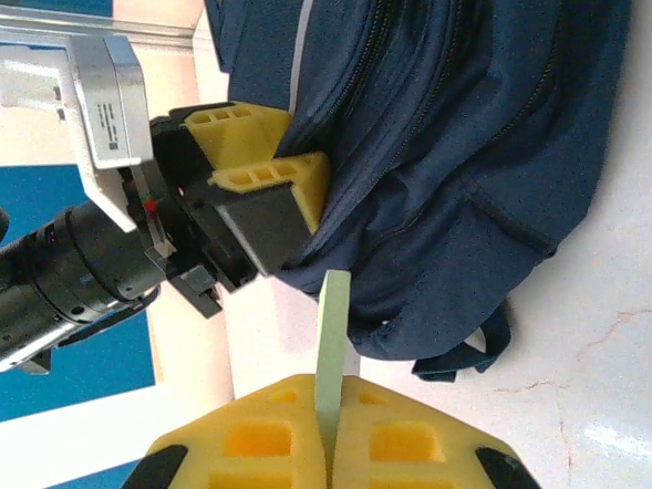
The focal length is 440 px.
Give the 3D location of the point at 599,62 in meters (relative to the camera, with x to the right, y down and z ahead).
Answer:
(0.093, -0.062, 0.146)

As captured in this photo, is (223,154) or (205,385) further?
(205,385)

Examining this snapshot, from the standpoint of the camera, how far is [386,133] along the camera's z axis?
0.550ft

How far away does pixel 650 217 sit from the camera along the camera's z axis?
156 mm

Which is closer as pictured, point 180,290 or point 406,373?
point 180,290

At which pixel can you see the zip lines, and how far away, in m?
(379,24), 0.156 m

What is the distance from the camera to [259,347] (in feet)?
2.050

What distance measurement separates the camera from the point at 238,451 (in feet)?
0.231

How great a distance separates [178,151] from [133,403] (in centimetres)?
70.1

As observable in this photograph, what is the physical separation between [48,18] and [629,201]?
34.69 inches

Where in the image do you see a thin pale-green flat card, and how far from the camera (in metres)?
(329, 341), 0.077 metres

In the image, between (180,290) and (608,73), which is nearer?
(608,73)

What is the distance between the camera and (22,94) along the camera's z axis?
0.540 feet

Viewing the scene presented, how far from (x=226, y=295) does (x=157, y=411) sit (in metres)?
0.252

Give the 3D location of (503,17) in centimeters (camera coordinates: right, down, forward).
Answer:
(5.4, -7.0, 13.2)

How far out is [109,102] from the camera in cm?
15.9

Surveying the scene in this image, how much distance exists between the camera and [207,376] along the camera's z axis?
836mm

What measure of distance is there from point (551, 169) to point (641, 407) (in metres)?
0.099

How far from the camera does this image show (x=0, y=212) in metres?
0.199
